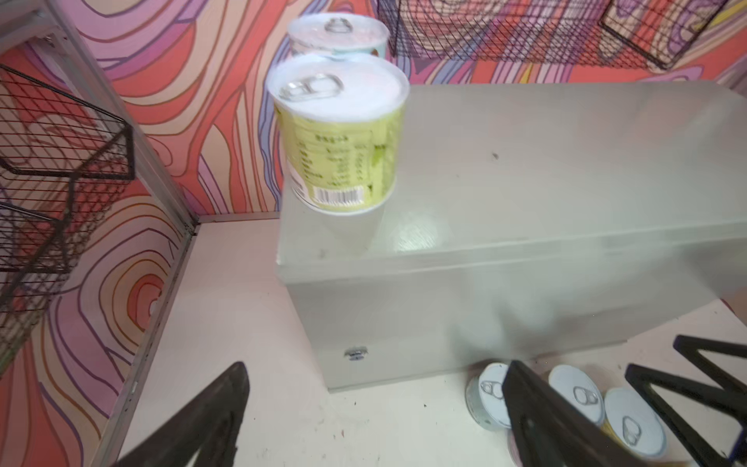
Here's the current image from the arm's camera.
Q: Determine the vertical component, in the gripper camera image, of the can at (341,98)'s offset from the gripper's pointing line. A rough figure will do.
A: 3 in up.
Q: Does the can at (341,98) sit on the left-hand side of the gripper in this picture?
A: Yes.
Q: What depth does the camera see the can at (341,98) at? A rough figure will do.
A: Around 5 in.
